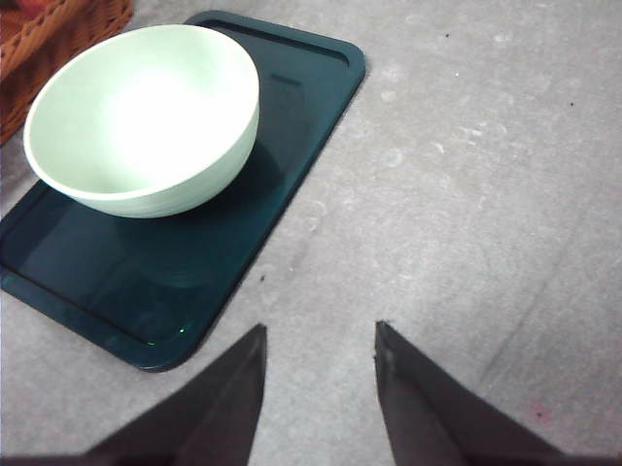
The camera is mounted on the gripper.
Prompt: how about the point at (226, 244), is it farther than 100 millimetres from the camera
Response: Yes

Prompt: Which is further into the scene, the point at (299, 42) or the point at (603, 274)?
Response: The more distant is the point at (299, 42).

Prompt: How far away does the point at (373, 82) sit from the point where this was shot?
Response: It's 324 millimetres away.

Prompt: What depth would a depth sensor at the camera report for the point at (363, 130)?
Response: Around 303 millimetres.

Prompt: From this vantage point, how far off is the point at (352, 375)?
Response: Looks like 226 millimetres.

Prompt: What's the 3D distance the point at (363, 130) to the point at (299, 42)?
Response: Straight line: 98 millimetres.

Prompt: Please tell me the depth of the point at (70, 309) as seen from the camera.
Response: Around 248 millimetres.

